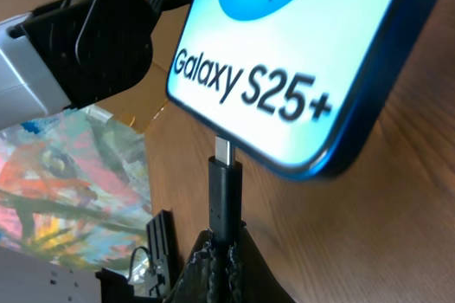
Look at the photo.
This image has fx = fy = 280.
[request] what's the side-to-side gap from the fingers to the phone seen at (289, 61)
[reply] 1.4 cm to the right
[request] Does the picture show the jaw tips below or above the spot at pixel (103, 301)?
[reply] above
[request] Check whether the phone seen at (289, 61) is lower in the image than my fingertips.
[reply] no
